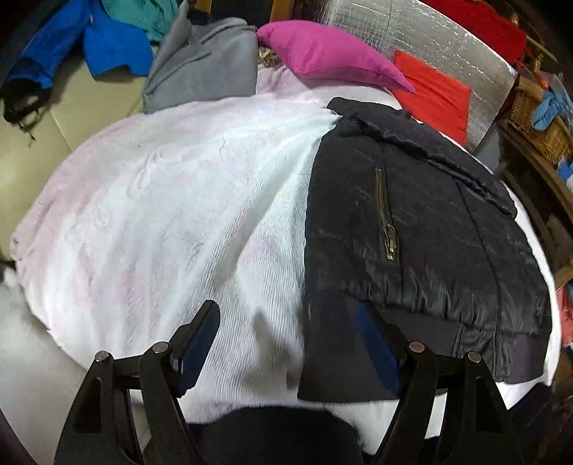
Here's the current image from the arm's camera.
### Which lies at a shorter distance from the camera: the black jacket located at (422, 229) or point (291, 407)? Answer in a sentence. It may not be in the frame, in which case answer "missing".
Between the black jacket located at (422, 229) and point (291, 407), the one closer to the camera is point (291, 407).

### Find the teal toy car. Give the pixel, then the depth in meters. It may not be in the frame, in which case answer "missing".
missing

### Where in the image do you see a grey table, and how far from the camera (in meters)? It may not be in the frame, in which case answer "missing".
missing

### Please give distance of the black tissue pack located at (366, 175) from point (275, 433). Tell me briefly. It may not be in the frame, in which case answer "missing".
missing

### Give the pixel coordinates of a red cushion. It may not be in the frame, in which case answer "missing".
(433, 93)

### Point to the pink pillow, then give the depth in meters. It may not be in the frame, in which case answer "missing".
(329, 57), 0.367 m

